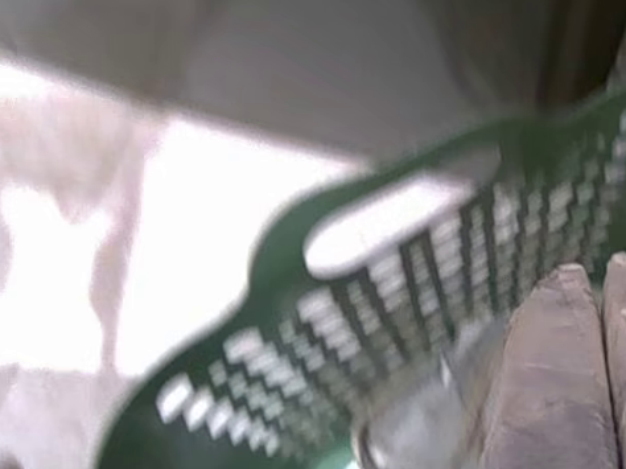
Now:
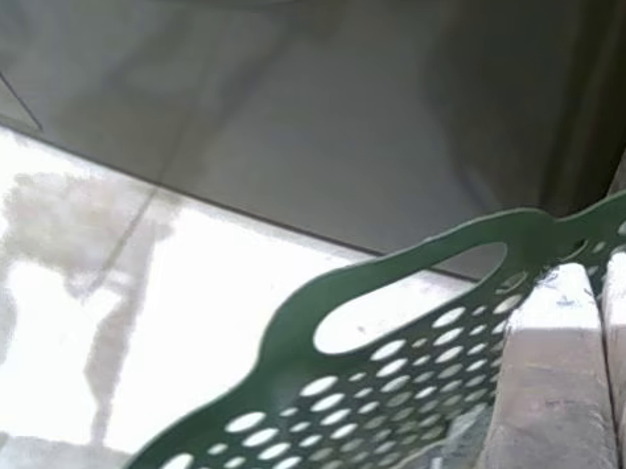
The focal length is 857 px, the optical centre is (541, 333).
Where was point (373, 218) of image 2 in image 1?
[366, 116]
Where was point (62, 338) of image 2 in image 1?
[61, 265]
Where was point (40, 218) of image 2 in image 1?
[26, 143]
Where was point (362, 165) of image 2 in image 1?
[350, 68]
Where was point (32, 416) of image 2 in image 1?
[40, 347]
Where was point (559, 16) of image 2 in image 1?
out of view
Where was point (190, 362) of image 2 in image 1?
[193, 282]
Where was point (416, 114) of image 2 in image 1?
[402, 9]
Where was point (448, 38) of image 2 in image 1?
out of view
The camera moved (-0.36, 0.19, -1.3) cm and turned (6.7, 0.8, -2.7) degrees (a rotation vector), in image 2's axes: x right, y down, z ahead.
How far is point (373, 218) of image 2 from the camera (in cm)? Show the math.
Match in image 1: (366, 116)
Lens distortion: small
Without the rotation = (366, 116) rotated by (-6.7, -0.8, 2.7) degrees = (366, 211)
Shift in x = 366 − 373 = -7 px, too small to triangulate
Depth ≈ 67.0 cm
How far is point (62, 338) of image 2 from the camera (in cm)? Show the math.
Match in image 1: (61, 265)
Lens distortion: too large to triangulate
Depth ≈ 68.2 cm
